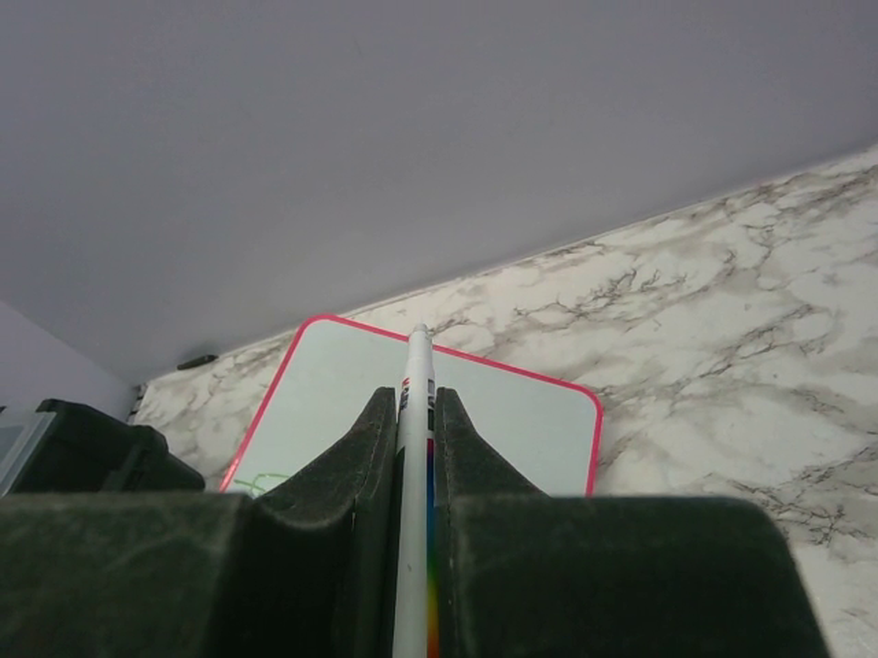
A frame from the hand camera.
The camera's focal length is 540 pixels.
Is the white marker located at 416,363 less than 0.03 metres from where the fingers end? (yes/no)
yes

